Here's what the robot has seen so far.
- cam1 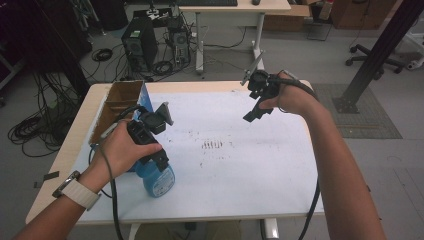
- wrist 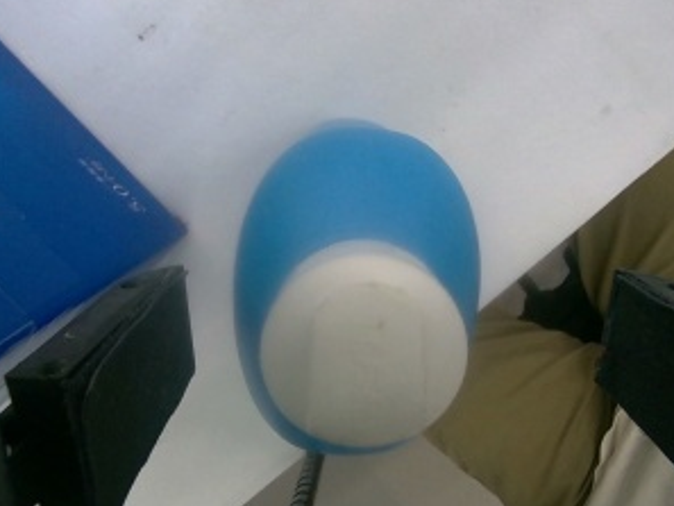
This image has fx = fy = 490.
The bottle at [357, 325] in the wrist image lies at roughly 0.07 m from the camera.
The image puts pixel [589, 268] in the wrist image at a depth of 0.46 m.
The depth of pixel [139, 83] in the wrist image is 0.24 m.
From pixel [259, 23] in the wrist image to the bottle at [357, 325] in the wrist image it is 0.21 m.
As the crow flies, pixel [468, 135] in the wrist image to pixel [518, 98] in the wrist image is 0.03 m.
